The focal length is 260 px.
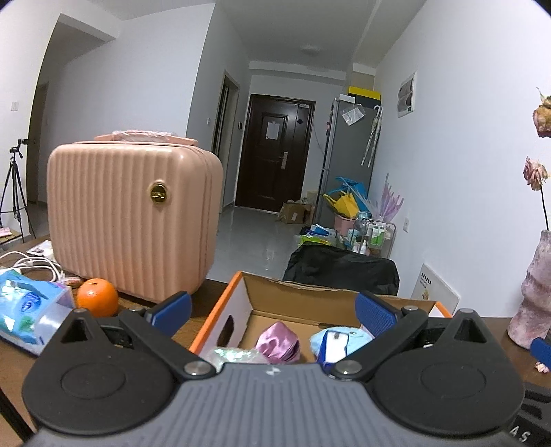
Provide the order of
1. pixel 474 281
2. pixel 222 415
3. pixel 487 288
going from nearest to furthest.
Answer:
1. pixel 222 415
2. pixel 487 288
3. pixel 474 281

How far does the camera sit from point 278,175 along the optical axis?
14.948 ft

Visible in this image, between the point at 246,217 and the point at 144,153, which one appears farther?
the point at 246,217

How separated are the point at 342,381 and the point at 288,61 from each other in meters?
4.588

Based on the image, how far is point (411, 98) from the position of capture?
162.0 centimetres

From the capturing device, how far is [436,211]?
1.222 metres

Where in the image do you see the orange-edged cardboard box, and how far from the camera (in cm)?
(220,311), 27.2 cm

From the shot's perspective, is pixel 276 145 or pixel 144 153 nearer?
pixel 144 153

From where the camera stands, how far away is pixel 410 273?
1.422m

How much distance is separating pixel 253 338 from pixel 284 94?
4578mm

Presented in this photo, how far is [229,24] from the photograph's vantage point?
8.070 feet

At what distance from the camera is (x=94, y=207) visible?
1.010 ft

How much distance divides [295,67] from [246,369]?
4.660 meters

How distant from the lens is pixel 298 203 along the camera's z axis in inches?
165.98

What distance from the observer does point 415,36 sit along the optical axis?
1459 mm

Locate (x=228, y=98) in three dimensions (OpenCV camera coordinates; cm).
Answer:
(-70.0, -199.0, 349.4)

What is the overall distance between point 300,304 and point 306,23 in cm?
320.6

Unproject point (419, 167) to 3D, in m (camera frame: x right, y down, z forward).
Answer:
(0.970, -0.420, 1.499)
